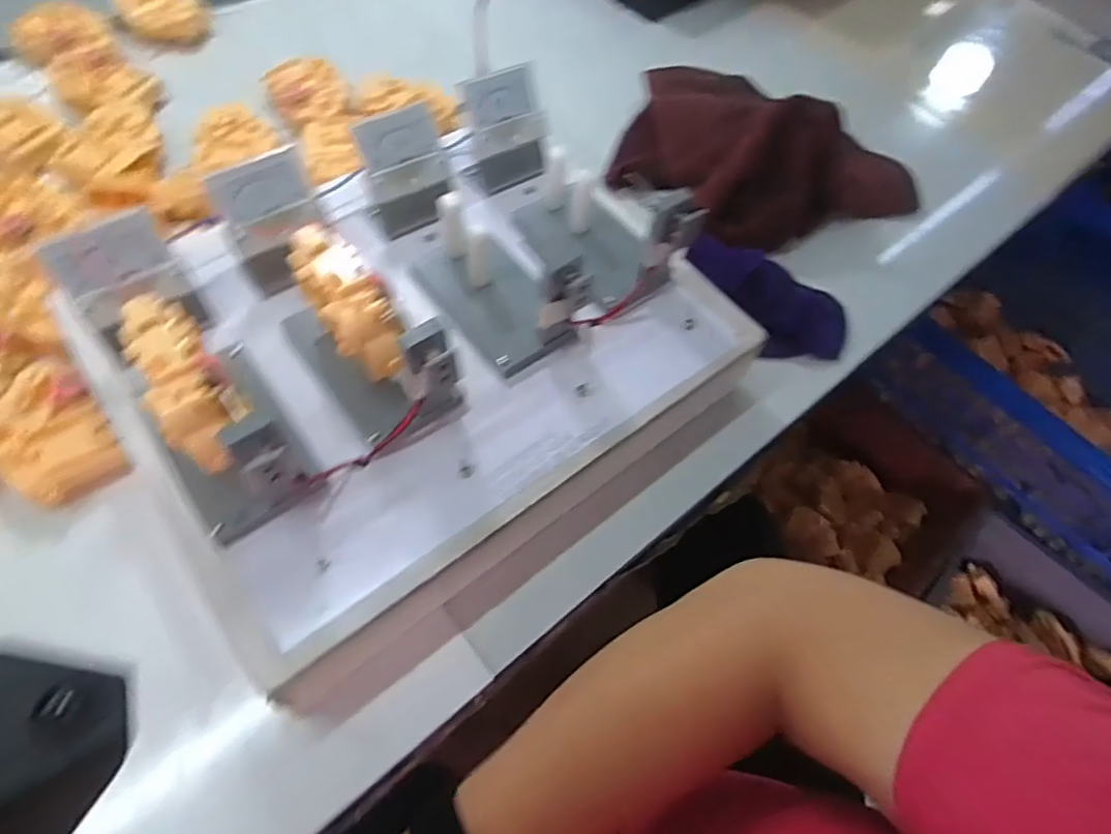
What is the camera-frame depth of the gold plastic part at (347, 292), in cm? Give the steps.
Opposite edges: (304, 226), (397, 374)
Physical size across the view ≈ 10.0 cm
Size in pixels = √((397 - 304)² + (374 - 226)²) = 175 px
Focal length ≈ 610 px
Depth = focal length · physical size / size in pixels = 610 · 10.0 / 175 = 34.9 cm
